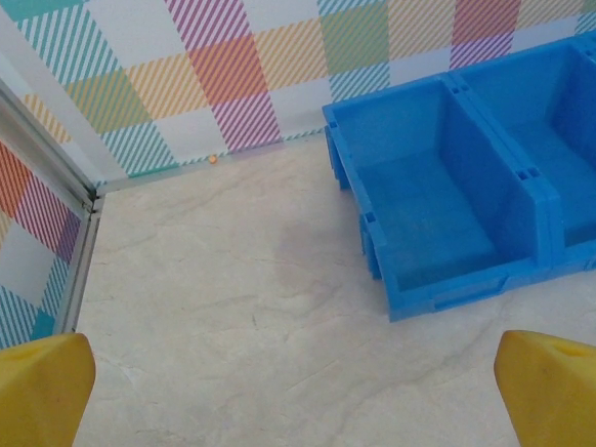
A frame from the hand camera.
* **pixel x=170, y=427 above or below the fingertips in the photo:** below
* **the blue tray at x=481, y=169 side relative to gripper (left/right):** right
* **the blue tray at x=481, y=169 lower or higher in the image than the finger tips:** higher
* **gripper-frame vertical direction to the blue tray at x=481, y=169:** down
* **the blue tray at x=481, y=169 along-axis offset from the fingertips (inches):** 13
